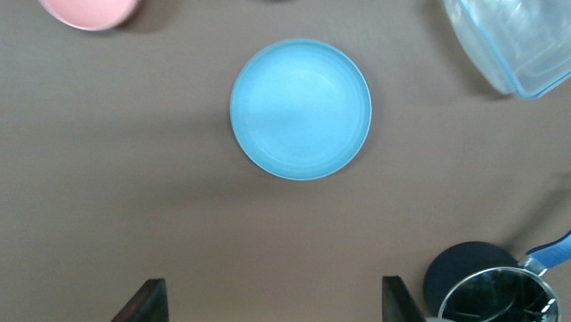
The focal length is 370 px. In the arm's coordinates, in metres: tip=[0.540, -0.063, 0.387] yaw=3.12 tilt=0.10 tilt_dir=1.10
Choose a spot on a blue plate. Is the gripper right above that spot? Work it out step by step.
Blue plate: at (301, 99)
Spot straight below the gripper: (301, 135)
Gap right in the picture ≈ 0.001 m
Gap up in the picture ≈ 0.053 m
Picture right, in the arm's axes = (cos(yaw), sin(yaw)) = (cos(3.12), sin(3.12)) = (-1.000, 0.022)
Picture up, in the arm's axes = (-sin(yaw), cos(yaw)) = (-0.022, -1.000)
Move = gap right * picture right + gap up * picture up = 0.001 * (-1.000, 0.022) + 0.053 * (-0.022, -1.000) = (-0.002, -0.053) m
Target = tip + move = (0.540, -0.063) + (-0.002, -0.053) = (0.538, -0.116) m
Distance to move = sqrt((-0.002)^2 + (-0.053)^2) = 0.053 m
Lined up (within 0.02 m)? 0.053 >= 0.02, so no
